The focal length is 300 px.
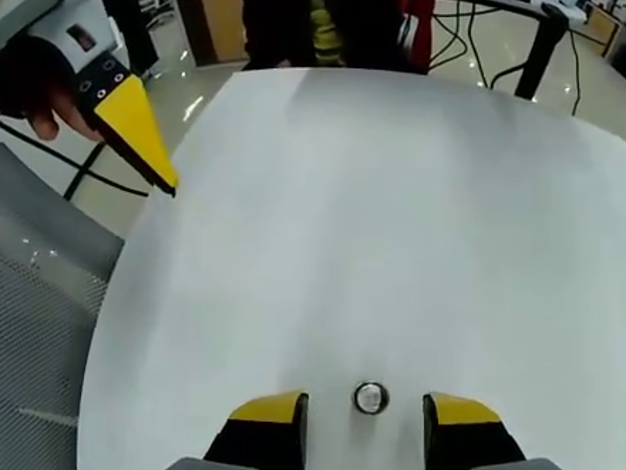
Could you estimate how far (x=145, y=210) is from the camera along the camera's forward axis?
0.831 ft

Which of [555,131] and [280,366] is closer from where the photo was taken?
[280,366]

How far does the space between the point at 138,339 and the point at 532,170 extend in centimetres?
36.6

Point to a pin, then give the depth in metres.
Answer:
(372, 398), 0.151 metres

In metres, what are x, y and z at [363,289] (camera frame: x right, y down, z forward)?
(0.032, 0.035, 0.188)

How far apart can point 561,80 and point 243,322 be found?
2969 millimetres

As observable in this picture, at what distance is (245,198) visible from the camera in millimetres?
239

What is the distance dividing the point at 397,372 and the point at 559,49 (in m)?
4.062

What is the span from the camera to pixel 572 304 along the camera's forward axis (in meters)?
0.157

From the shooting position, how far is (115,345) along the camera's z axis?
0.620ft

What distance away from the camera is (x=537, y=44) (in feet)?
0.989

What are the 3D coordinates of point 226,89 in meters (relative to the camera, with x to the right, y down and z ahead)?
(-0.115, -0.186, 0.344)

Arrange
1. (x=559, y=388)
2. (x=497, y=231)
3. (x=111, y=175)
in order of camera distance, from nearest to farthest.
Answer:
(x=559, y=388)
(x=497, y=231)
(x=111, y=175)

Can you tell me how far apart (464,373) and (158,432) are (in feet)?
0.676

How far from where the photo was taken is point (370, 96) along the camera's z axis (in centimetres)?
29.6

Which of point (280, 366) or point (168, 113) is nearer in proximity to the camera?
point (280, 366)

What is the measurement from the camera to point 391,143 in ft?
0.832

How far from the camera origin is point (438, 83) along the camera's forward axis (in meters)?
0.305
